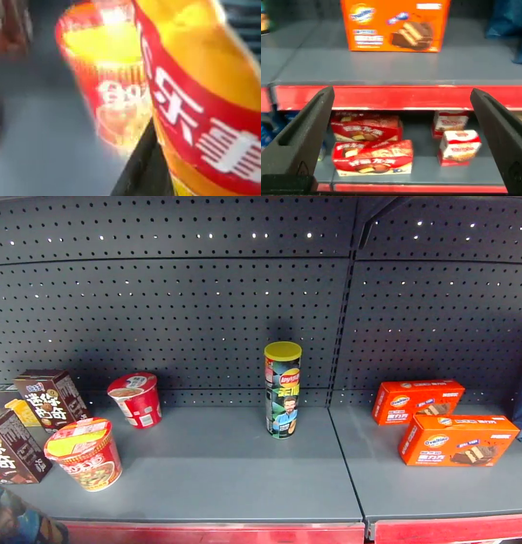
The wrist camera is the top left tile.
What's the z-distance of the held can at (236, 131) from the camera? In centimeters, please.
4.7
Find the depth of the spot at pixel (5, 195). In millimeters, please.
322
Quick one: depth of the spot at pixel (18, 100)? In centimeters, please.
39.7
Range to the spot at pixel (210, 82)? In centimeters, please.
4.4
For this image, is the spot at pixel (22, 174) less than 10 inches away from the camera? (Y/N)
N
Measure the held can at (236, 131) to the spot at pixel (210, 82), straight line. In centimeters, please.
0.8
